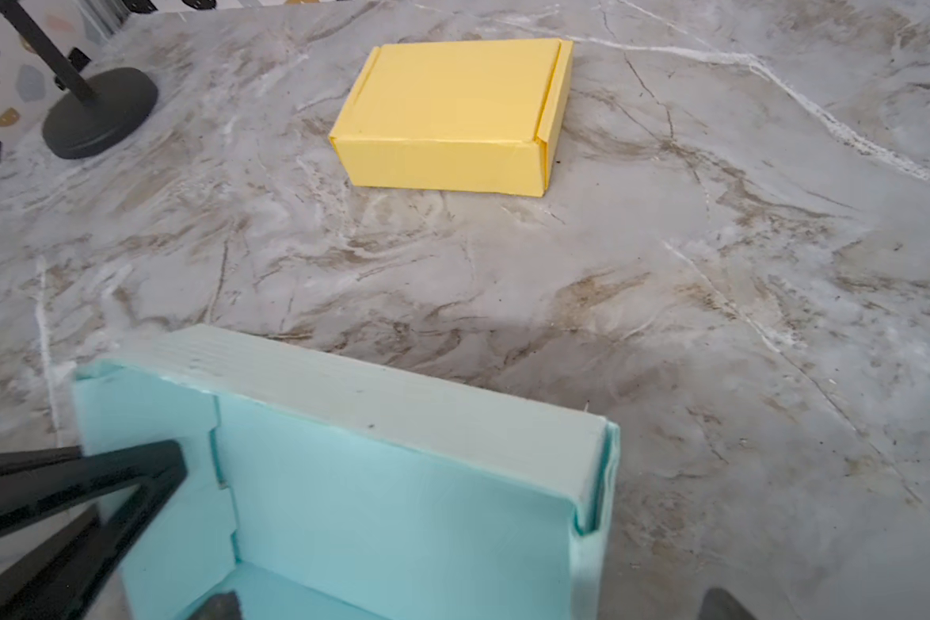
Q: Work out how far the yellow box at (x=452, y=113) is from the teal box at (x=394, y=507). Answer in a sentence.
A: Measured in 3D, the distance from the yellow box at (x=452, y=113) to the teal box at (x=394, y=507) is 256 mm.
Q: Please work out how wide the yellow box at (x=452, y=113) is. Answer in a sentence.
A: To fit around the yellow box at (x=452, y=113), the fingers should spread 108 mm.
